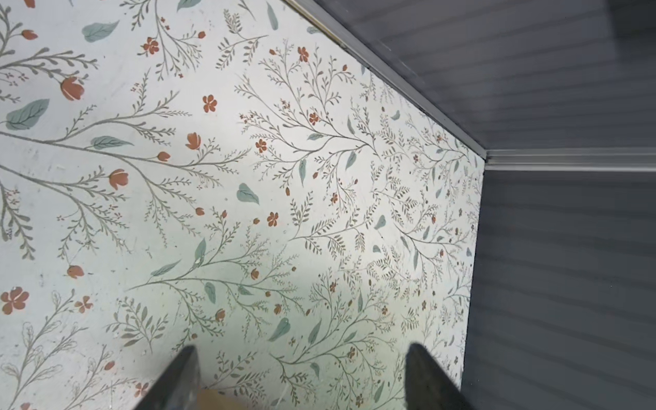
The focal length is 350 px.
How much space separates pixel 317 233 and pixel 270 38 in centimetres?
23.5

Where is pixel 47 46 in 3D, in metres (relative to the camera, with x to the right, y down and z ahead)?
(-0.210, -0.110, 0.234)

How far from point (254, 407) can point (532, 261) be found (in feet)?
2.31

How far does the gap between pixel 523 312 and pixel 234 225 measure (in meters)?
0.74

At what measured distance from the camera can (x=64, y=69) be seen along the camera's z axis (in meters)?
0.24

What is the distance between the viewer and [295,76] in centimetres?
41.3

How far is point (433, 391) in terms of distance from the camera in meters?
0.08

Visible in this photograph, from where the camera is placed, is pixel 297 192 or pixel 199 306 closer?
pixel 199 306

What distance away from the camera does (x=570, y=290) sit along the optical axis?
0.79 metres

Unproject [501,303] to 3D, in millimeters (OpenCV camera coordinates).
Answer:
(398, 209, 873)

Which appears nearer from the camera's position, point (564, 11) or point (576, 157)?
point (564, 11)

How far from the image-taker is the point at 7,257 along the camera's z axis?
23.3cm

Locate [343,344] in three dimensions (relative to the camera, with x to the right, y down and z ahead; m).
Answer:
(0.019, 0.182, 0.518)

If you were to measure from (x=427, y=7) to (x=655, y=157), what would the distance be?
1.980ft

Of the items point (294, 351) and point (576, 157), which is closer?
point (294, 351)

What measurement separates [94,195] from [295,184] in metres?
0.22

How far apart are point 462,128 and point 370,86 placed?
385mm

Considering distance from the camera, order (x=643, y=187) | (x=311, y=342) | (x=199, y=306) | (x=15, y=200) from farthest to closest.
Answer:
(x=643, y=187) → (x=311, y=342) → (x=199, y=306) → (x=15, y=200)

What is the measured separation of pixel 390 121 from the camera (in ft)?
1.86

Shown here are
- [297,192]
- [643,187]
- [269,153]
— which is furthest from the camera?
[643,187]

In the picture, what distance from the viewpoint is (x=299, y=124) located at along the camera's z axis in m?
0.42

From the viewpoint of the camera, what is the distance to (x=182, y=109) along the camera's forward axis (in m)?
0.32

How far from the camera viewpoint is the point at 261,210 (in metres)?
0.39
